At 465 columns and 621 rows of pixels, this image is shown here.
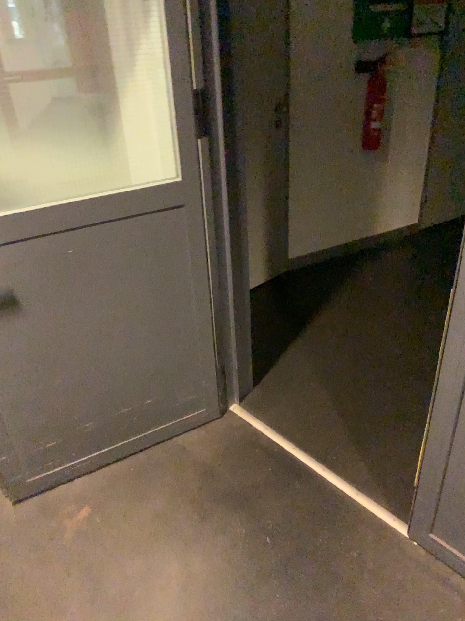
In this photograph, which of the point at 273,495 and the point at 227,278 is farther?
the point at 227,278

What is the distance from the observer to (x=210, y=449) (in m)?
2.03

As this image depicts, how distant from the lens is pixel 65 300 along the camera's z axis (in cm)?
162

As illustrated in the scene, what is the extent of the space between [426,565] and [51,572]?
3.83 feet

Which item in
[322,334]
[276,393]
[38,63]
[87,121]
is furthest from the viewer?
[322,334]

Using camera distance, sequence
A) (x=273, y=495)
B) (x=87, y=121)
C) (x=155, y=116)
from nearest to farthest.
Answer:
1. (x=87, y=121)
2. (x=155, y=116)
3. (x=273, y=495)

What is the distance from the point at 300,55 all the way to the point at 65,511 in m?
2.44

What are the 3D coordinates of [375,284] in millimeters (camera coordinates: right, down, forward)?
(870, -120, 3117)

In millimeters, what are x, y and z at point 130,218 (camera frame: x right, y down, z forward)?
(-314, -266, 1610)

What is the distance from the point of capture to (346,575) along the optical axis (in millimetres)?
1560

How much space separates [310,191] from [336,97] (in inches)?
21.8

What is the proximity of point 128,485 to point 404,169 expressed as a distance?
107 inches

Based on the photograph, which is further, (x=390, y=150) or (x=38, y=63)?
(x=390, y=150)

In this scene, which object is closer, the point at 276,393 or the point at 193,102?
the point at 193,102

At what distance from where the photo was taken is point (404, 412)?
6.99 ft

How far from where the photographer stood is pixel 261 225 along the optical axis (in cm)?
308

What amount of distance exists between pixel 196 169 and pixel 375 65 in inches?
74.4

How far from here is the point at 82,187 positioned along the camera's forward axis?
1506mm

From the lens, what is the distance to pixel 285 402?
2.24 meters

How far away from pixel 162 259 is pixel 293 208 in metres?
1.61

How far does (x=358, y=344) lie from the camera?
8.49ft

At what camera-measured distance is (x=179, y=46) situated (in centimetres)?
149

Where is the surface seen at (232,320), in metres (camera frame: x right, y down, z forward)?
(0.00, 0.07, 2.09)
